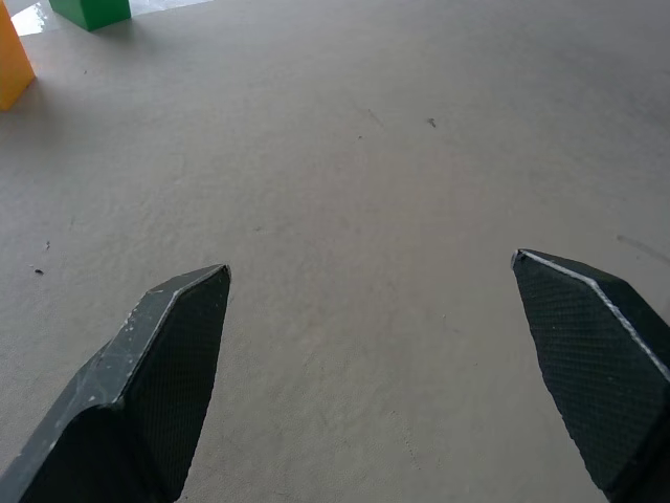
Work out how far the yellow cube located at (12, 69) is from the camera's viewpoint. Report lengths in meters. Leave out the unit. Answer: 0.200
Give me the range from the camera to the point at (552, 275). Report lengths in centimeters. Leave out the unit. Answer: 8.4
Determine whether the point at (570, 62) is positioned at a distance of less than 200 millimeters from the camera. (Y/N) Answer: N
